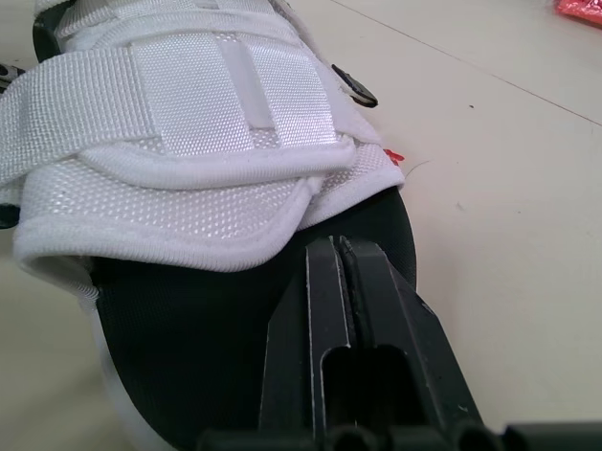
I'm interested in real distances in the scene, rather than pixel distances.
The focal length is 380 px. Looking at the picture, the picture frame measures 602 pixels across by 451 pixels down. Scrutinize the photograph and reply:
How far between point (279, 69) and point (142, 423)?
100 millimetres

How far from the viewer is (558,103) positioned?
0.694 ft

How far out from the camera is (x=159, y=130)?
9.0cm

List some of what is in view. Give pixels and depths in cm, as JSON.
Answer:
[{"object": "black footbed", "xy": [184, 323], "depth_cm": 9.0}]

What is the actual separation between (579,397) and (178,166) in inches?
4.69

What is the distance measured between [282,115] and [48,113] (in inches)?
2.19

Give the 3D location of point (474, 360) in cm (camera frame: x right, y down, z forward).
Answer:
(4.8, 3.7, 10.3)

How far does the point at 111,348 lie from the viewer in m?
0.089

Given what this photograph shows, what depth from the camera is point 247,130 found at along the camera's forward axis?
94mm

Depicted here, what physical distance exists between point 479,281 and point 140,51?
12.0cm

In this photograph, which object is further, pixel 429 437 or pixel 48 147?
pixel 48 147

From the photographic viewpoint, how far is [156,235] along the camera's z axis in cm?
8.0

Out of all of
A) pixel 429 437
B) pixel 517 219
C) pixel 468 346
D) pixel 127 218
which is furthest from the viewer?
pixel 517 219

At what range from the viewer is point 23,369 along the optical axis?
0.093 metres

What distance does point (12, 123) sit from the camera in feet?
0.290

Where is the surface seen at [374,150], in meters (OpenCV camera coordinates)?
(0.024, -0.024, 0.123)

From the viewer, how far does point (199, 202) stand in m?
0.086

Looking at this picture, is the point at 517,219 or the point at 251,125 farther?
the point at 517,219
